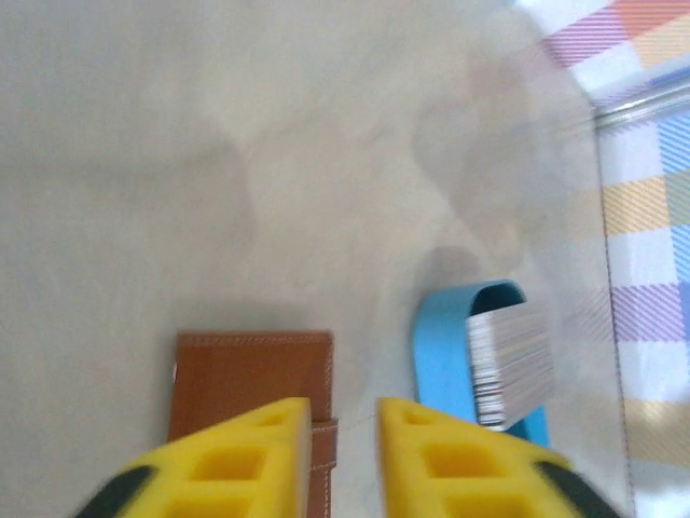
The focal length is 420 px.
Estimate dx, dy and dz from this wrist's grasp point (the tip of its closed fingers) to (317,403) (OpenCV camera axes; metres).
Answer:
(-0.011, 0.032, 0.108)

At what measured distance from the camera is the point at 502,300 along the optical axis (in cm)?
30.3

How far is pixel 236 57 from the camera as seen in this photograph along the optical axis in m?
0.210

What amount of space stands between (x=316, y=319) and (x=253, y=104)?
116 millimetres

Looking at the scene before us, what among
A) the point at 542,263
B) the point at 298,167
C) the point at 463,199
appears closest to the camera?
the point at 298,167

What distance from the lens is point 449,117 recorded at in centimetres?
35.5

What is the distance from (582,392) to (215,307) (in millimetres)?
490

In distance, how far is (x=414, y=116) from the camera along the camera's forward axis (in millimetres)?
317

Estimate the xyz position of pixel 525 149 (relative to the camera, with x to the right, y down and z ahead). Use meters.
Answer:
(0.208, -0.123, 0.468)

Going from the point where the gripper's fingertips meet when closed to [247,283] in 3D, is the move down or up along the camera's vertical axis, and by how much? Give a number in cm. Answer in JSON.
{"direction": "up", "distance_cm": 2.4}

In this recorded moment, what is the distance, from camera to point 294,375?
0.193 meters

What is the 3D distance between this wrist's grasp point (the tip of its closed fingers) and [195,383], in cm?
9.7

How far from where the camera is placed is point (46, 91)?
0.151 meters

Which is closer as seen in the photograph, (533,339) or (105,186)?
(105,186)

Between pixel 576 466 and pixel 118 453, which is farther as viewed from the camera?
pixel 576 466

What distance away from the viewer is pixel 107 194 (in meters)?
0.161

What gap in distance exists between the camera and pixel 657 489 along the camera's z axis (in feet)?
2.032

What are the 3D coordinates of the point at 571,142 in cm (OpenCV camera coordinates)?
(33.1, -16.7, 59.5)

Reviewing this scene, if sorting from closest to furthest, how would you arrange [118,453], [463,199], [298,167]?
[118,453], [298,167], [463,199]

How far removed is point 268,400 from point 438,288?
0.555 ft

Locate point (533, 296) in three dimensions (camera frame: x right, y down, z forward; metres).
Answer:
(0.200, 0.037, 0.434)

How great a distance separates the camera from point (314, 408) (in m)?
0.199

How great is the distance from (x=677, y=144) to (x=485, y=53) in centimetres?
46.4

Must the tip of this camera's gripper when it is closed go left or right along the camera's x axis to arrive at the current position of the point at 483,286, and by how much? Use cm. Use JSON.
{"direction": "right", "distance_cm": 9.0}

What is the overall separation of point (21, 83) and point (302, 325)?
5.95 inches

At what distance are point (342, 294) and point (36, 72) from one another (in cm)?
16.7

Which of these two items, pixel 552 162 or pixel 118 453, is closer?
pixel 118 453
